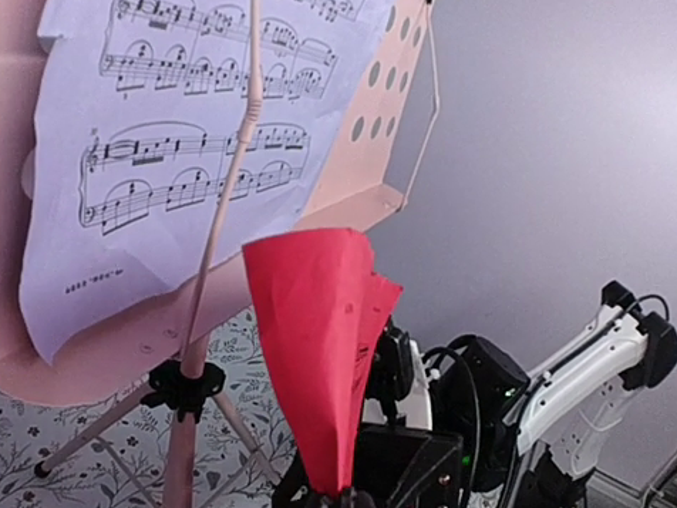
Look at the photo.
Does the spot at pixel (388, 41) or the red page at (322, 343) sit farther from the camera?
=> Of the spot at pixel (388, 41) and the red page at (322, 343), the one sitting further away is the spot at pixel (388, 41).
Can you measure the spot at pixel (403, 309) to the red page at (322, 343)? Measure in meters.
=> Measured in 3D, the distance from the spot at pixel (403, 309) to the red page at (322, 343) is 0.882 m.
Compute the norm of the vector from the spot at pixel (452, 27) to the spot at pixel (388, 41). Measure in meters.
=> The spot at pixel (452, 27) and the spot at pixel (388, 41) sit about 0.557 m from each other.
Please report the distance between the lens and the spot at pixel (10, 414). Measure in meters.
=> The picture puts the spot at pixel (10, 414) at a depth of 0.544 m.
